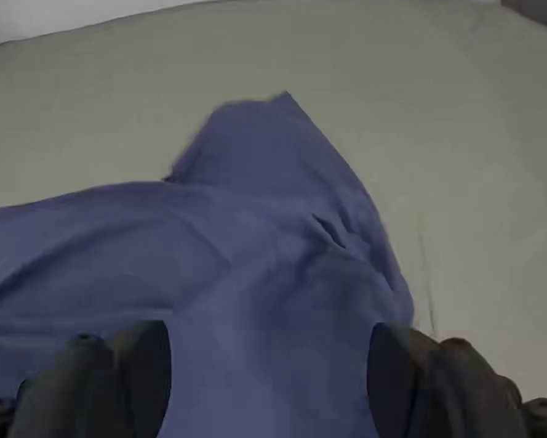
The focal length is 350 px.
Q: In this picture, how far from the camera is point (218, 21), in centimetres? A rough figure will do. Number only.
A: 78
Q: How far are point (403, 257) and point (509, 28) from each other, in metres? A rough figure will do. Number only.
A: 0.71
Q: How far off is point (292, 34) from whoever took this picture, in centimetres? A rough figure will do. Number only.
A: 67
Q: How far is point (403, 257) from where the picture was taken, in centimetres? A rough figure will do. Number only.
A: 32
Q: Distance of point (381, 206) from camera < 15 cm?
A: no
